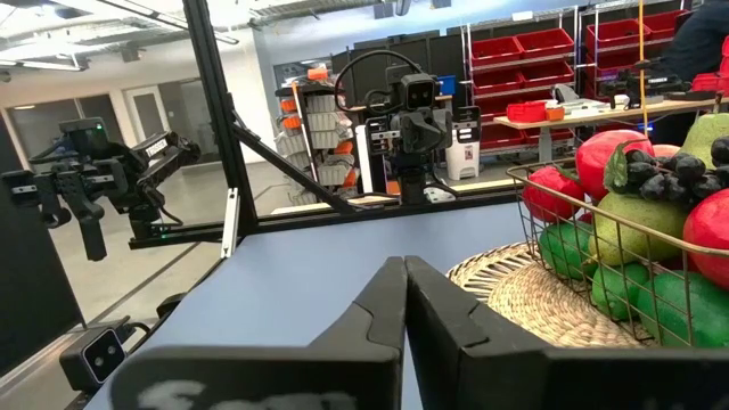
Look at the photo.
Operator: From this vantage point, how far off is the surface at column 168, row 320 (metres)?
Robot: 0.478 m
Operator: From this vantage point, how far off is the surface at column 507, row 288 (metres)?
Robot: 0.426 m
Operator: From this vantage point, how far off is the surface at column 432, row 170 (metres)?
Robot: 0.767 m
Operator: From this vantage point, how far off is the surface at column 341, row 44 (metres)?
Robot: 4.709 m
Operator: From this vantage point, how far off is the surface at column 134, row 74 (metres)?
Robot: 4.541 m
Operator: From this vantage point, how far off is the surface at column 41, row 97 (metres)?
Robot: 4.459 m
